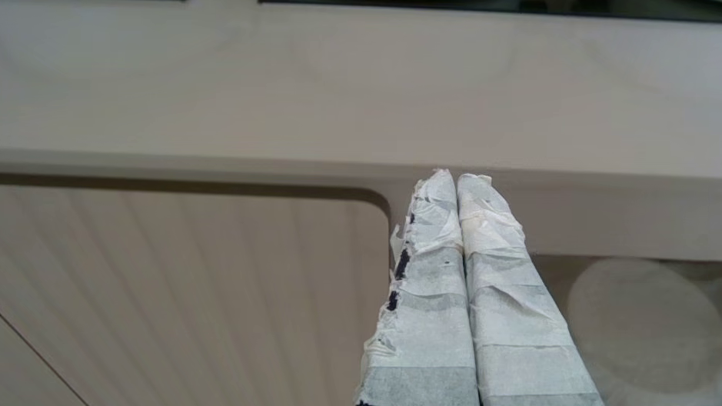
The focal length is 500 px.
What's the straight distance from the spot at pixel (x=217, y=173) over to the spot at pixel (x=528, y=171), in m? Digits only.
0.227

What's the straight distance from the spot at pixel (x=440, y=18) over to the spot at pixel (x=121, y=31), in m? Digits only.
0.321

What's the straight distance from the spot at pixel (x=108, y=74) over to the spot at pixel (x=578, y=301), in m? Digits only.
0.681

